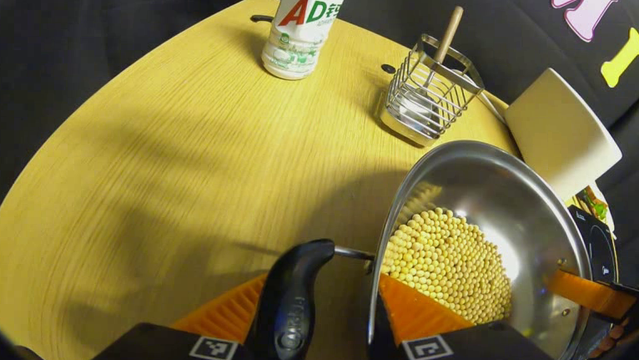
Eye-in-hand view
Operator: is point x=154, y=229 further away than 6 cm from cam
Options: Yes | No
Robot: Yes
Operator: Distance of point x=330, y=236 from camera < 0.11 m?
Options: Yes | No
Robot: No
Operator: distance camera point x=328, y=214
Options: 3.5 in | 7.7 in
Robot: 7.7 in
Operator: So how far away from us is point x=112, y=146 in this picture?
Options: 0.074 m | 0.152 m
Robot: 0.152 m
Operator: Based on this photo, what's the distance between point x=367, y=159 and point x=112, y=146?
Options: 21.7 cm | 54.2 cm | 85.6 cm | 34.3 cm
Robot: 21.7 cm
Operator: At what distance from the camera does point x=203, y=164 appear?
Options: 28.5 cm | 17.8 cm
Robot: 17.8 cm
